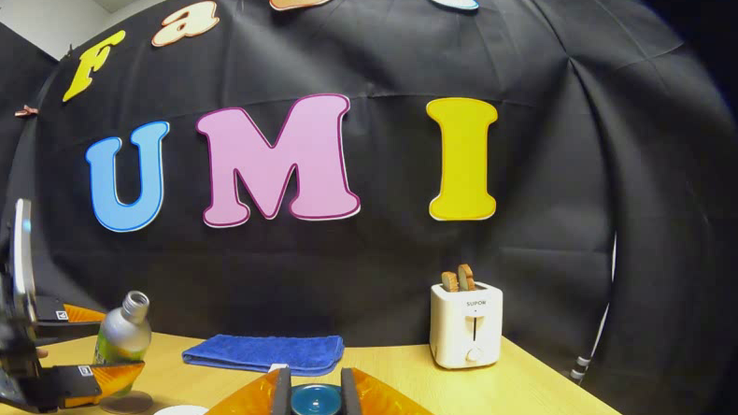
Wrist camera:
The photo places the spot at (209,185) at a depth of 25.8 in.
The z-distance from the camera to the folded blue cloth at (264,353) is 22.1 in.
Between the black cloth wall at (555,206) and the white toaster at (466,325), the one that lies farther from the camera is the black cloth wall.
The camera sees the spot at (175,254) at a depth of 25.4 in.
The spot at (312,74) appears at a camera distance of 26.8 in.
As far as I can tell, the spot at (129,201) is 24.9 in from the camera.
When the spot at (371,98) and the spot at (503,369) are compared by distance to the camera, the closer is the spot at (503,369).
